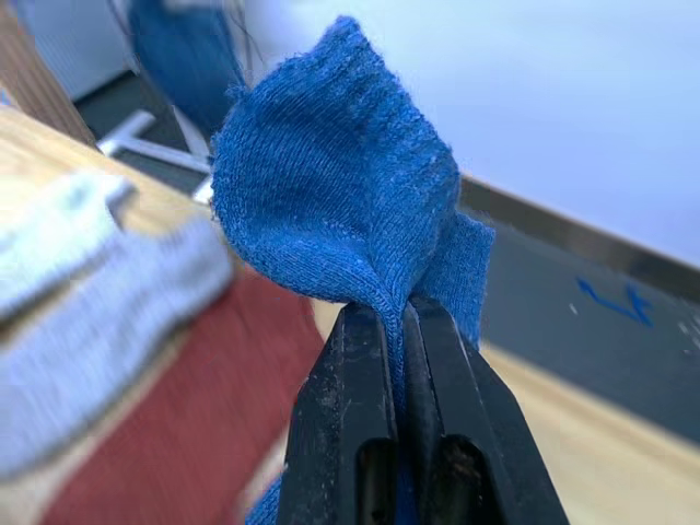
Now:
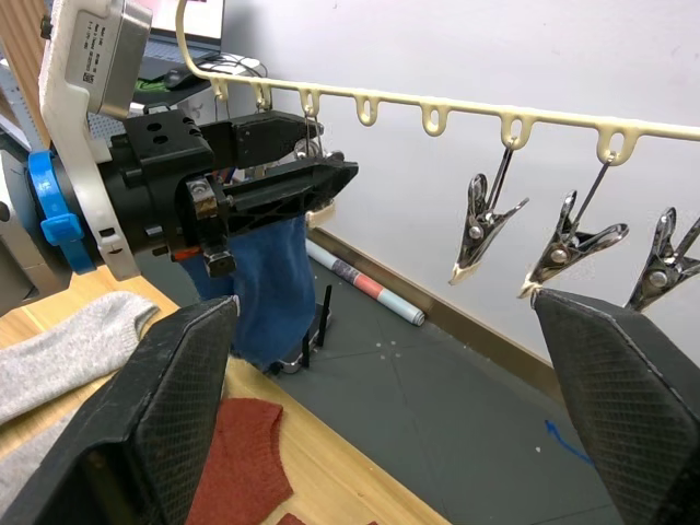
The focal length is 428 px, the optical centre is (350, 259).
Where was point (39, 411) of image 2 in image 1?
[15, 321]
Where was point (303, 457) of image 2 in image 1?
hidden
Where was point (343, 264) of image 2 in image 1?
hidden
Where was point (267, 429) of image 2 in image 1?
[293, 302]
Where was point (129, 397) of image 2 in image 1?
on the gripper
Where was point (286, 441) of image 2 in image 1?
[319, 313]
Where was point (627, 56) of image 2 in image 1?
out of view
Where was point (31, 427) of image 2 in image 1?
[8, 339]
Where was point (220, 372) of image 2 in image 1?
on the gripper
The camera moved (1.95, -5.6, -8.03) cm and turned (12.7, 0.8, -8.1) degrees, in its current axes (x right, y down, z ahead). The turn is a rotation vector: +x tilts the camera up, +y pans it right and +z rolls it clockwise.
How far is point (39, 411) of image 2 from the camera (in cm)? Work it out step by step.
In image 1: (15, 321)
Lens distortion: small
Corrected for the turn = (15, 321) rotated by (-12.7, -0.8, 8.1) degrees = (-23, 371)
Shift in x = -23 - 39 = -62 px
Pixels from centre = -23 - 350 = -373 px
Depth = (focal length * move right - pixels from centre * move ahead) / shift = (428 * 1.95 - (-373) * (-8.03)) / (-62) = (834.6 - 2995.19) / (-62) = -2160.59 / (-62) = 34.8 cm
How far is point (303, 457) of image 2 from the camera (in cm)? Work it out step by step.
In image 1: hidden, so can't triangulate
Estimated depth ≈ 33.7 cm
